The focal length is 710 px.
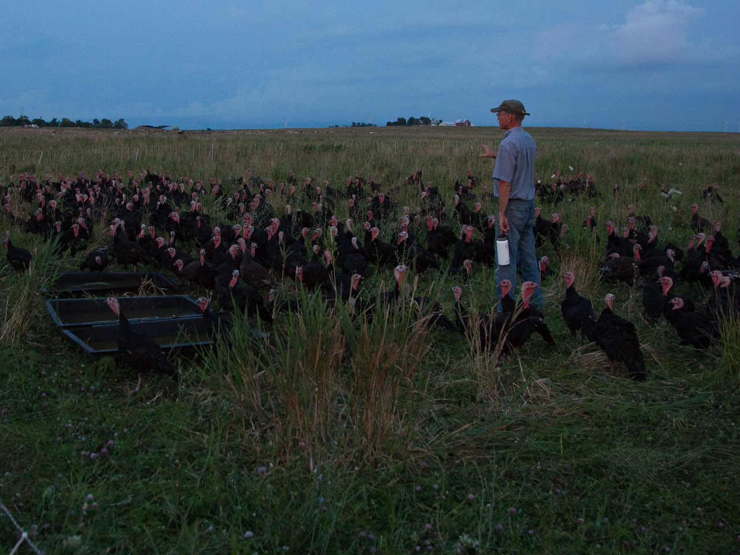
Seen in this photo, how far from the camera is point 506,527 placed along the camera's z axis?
3.67 metres

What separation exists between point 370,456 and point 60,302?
3627 millimetres

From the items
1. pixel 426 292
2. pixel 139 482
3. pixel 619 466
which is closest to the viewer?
pixel 139 482

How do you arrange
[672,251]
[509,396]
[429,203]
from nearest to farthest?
[509,396] → [672,251] → [429,203]

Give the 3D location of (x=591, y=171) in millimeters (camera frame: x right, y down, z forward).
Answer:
(5543, -2739, 18750)

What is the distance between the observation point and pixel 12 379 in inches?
190

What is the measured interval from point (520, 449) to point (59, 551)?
2.65 metres

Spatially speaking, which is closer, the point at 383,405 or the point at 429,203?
the point at 383,405

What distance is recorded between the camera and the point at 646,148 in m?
32.7

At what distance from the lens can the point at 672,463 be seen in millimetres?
4450

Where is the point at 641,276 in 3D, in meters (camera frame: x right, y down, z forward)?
(3.03, -0.05, 8.57)

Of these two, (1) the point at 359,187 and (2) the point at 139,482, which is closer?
(2) the point at 139,482

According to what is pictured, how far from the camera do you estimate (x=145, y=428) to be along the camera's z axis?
436 cm

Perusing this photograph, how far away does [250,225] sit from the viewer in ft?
30.5

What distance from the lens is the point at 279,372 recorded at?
433 centimetres

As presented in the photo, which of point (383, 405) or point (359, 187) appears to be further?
point (359, 187)

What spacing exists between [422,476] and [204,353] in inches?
79.2

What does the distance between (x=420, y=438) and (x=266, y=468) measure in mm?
988

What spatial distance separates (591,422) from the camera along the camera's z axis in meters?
4.92

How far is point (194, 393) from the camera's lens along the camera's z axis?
15.7 feet

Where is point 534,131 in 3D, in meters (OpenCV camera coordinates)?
(14.63, -13.34, 65.53)

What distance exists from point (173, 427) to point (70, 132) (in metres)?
50.5

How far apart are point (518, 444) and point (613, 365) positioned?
5.74 ft
